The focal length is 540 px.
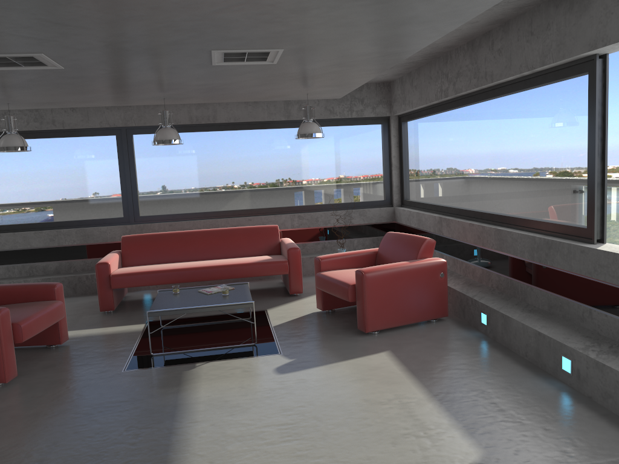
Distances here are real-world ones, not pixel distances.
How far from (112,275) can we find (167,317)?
0.91 metres

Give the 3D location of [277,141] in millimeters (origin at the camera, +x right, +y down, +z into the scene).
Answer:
(-511, -1464, 8628)

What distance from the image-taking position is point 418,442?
3.28 metres

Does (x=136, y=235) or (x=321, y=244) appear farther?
(x=321, y=244)

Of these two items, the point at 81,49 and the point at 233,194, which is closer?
the point at 81,49

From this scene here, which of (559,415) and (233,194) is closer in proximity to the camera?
(559,415)

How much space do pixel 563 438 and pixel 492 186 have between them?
3.33 metres

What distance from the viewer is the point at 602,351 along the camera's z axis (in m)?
3.79

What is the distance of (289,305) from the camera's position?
6.71 meters

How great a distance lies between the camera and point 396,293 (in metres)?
5.41

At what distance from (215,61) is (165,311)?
7.66 feet

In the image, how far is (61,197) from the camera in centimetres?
818

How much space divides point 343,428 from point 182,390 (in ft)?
4.71

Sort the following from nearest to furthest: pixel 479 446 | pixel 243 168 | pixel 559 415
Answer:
pixel 479 446 < pixel 559 415 < pixel 243 168

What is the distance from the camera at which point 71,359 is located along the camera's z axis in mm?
5143

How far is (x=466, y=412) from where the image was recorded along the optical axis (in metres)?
3.64

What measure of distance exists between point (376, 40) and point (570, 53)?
157 centimetres

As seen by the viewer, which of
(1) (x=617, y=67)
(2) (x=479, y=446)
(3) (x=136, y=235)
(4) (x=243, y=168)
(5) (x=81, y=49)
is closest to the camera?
(2) (x=479, y=446)

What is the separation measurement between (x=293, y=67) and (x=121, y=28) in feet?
6.46

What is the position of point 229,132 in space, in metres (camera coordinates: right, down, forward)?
(-1.27, -1.57, 8.48)

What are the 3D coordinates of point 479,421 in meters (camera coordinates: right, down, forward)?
(1.11, 1.24, 3.51)

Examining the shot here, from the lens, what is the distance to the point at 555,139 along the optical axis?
484cm

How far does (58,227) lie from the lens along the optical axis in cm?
815
